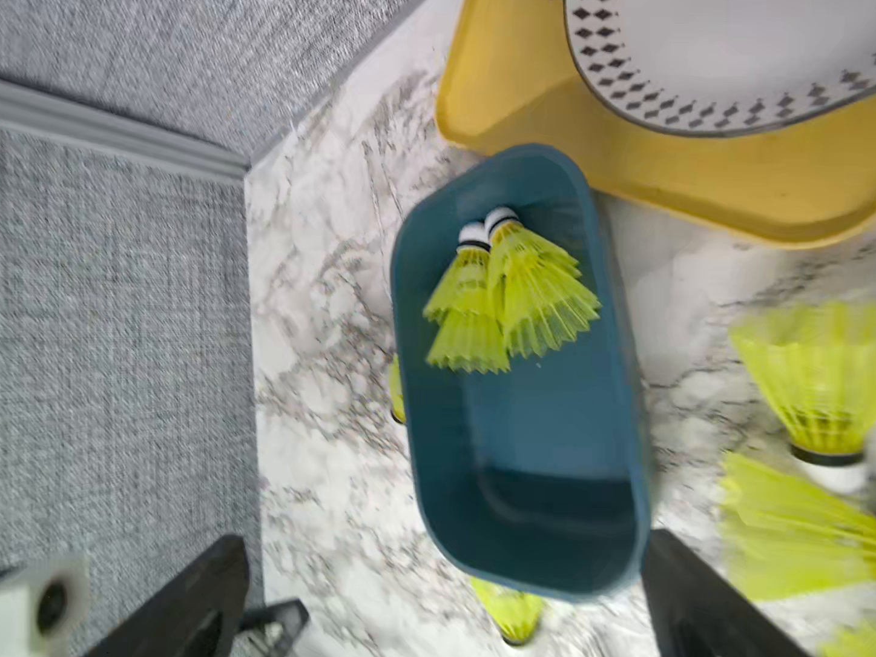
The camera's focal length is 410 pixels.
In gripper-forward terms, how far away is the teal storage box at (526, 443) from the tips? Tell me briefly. About 0.180 m, forward only.
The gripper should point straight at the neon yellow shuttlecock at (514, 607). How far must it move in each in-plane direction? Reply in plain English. Needs 0.049 m right and 0.197 m down to point at the neon yellow shuttlecock at (514, 607).
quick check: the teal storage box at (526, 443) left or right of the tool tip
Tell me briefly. Right for the teal storage box at (526, 443).
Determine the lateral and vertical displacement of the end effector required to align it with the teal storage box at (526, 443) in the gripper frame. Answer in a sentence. The in-plane displacement from the gripper axis to the teal storage box at (526, 443) amounts to 0.063 m right and 0.122 m down.
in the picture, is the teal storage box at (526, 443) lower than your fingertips No.
